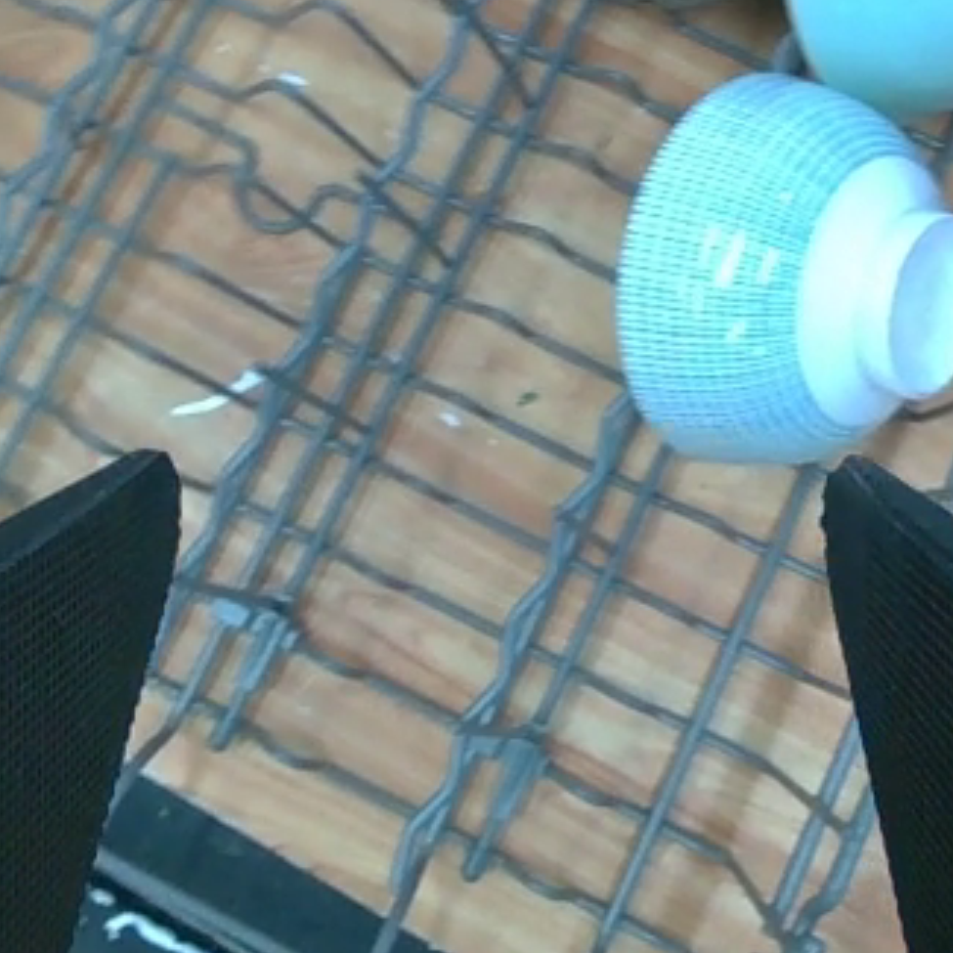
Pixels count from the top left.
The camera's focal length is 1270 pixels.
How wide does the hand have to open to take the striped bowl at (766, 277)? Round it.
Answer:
Approx. 0.10 metres
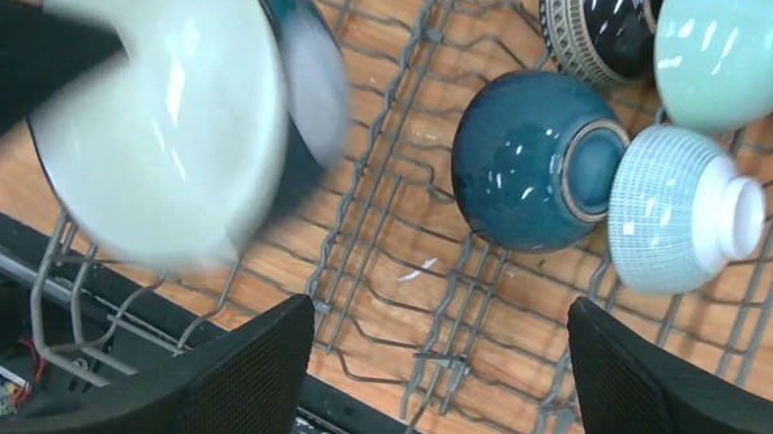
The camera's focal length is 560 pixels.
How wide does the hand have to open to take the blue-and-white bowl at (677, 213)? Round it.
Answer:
Approx. 0.09 metres
